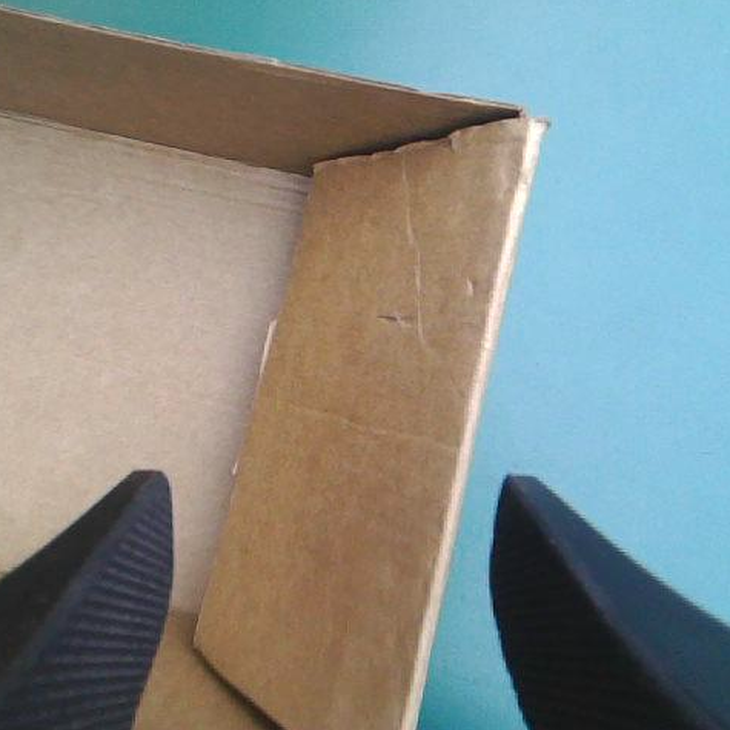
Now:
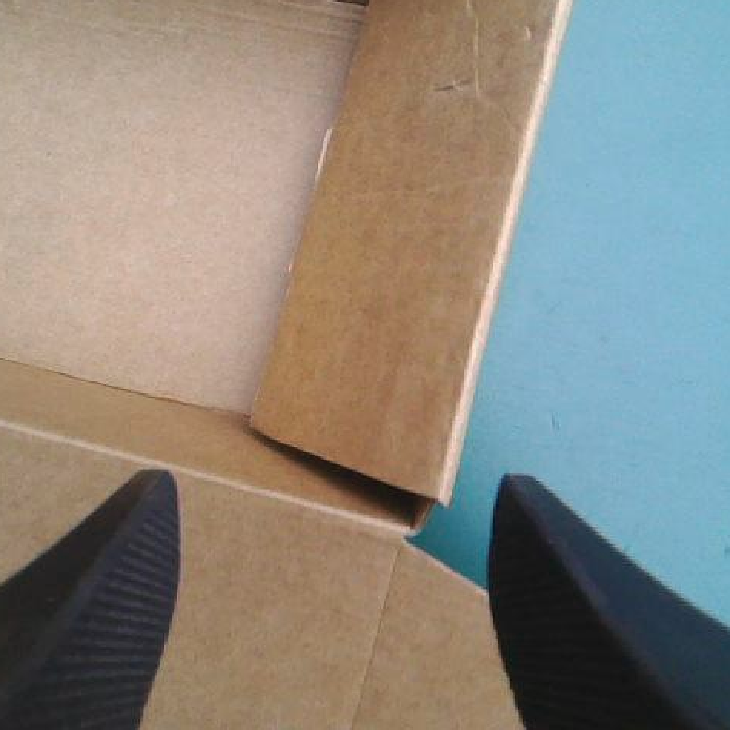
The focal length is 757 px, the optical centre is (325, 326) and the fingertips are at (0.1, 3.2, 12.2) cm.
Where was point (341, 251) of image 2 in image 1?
[287, 469]
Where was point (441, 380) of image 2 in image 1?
[390, 666]
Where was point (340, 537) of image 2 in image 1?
out of view
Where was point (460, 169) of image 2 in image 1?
[405, 420]
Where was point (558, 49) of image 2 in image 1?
[501, 312]
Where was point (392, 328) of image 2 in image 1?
[339, 584]
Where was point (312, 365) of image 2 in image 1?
[257, 597]
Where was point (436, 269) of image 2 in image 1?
[384, 531]
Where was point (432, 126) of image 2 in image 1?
[376, 357]
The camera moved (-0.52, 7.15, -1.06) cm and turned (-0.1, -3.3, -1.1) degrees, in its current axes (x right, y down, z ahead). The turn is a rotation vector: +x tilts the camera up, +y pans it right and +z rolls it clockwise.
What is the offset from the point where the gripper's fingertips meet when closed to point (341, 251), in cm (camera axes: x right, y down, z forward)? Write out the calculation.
Match in image 1: (287, 469)
Lens distortion: small
With the camera's turn undone = (287, 469) rotated by (0.1, 3.3, 1.1) degrees = (328, 467)
Parallax in y = 467 - 251 = 216 px
Pixels from centre = 467 - 326 = 141 px
Depth = (focal length * move down - pixels from centre * move ahead) / parallax = (757 * 7.15 - 141 * (-1.06)) / 216 = (5412.55 - (-149.46)) / 216 = 5562.01 / 216 = 25.8 cm
Right of the camera = (x - centre x) * depth / focal length = (341 - 325) * 25.8 / 757 = 0.5 cm
Down from the camera = (y - centre y) * depth / focal length = (251 - 326) * 25.8 / 757 = -2.6 cm
From the fingertips = (right, down, depth) - fingertips = (0.5, -2.6, 25.8) - (0.1, 3.2, 12.2) = (0.4, -5.8, 13.6) cm
Between the fingers? no
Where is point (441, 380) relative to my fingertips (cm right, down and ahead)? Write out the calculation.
Match in image 1: (390, 666)
Lens distortion: small
With the camera's turn undone = (390, 666) rotated by (0.1, 3.3, 1.1) degrees = (428, 668)
Parallax in y = 668 - 380 = 288 px
Pixels from centre = 668 - 326 = 342 px
Depth = (focal length * move down - pixels from centre * move ahead) / parallax = (757 * 7.15 - 342 * (-1.06)) / 288 = (5412.55 - (-362.52)) / 288 = 5775.07 / 288 = 20.1 cm
Right of the camera = (x - centre x) * depth / focal length = (441 - 325) * 20.1 / 757 = 3.1 cm
Down from the camera = (y - centre y) * depth / focal length = (380 - 326) * 20.1 / 757 = 1.4 cm
From the fingertips = (right, down, depth) - fingertips = (3.1, 1.4, 20.1) - (0.1, 3.2, 12.2) = (3.0, -1.8, 7.9) cm
Between the fingers? no
